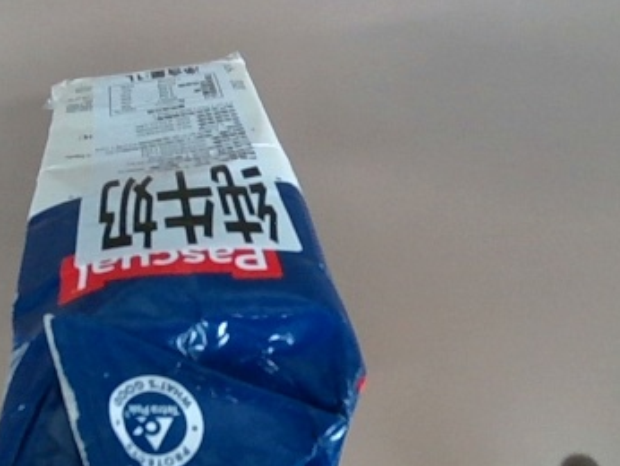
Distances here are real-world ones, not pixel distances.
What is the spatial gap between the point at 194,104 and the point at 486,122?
26.5cm

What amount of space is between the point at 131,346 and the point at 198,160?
3.05 inches

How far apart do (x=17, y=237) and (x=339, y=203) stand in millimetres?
218

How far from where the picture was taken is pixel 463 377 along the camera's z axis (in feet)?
1.706

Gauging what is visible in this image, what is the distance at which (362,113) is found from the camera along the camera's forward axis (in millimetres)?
439

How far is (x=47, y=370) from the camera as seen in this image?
116mm

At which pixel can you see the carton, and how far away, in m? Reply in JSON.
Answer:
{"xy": [174, 359], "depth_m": 0.121}

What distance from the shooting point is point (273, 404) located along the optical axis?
0.122 m

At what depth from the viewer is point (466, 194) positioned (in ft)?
1.524

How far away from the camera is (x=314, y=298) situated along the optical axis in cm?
13.4

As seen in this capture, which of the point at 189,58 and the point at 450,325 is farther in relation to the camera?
the point at 450,325

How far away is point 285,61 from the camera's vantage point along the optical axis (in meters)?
0.424

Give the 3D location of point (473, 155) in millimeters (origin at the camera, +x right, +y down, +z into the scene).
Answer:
(104, -50, 455)

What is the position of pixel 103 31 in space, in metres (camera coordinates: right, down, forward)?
(-0.124, -0.120, 0.409)

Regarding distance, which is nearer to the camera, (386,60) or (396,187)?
(386,60)

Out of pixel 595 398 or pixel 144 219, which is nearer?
pixel 144 219

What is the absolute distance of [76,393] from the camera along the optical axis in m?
0.113

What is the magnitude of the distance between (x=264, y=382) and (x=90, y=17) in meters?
0.343
